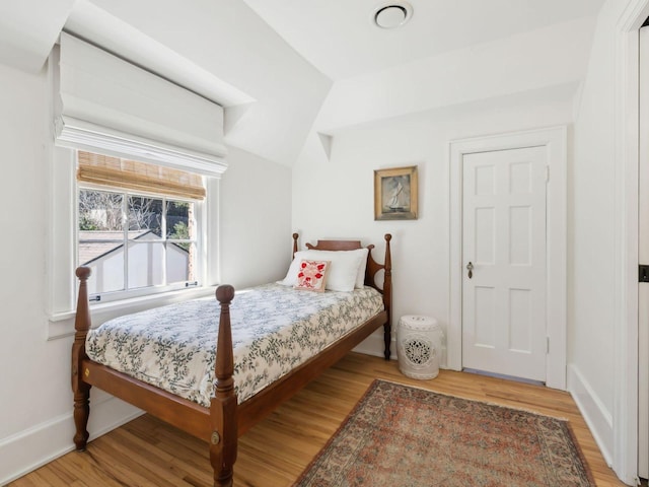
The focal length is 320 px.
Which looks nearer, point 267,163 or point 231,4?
point 231,4

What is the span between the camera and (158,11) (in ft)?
5.39

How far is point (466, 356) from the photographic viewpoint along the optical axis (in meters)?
2.76

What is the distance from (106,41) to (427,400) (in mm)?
2987

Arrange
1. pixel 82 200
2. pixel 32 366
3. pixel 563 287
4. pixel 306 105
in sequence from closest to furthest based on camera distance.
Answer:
pixel 32 366 → pixel 82 200 → pixel 563 287 → pixel 306 105

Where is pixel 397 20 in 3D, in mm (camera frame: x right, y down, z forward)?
(458, -1405, 1999)

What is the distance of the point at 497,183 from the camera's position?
8.65 feet

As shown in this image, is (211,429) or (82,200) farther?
(82,200)

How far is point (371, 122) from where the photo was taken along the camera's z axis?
115 inches

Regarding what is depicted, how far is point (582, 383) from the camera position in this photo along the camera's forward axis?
209 centimetres

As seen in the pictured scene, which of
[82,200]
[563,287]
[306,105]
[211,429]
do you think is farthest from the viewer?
[306,105]

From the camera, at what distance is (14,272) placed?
5.21ft

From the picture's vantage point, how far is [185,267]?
2.58 metres

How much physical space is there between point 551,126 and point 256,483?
10.0ft

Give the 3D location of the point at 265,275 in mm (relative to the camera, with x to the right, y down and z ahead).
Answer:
(-616, 331, 3287)

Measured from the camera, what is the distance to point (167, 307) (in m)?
2.07

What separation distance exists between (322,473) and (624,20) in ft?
8.56

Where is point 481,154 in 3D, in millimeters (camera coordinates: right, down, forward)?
(1332, -754, 2693)

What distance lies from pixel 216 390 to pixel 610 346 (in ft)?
6.41

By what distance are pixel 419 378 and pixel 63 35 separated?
318cm

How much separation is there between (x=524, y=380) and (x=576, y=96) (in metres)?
2.19

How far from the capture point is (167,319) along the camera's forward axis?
70.3 inches

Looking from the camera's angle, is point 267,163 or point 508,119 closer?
point 508,119
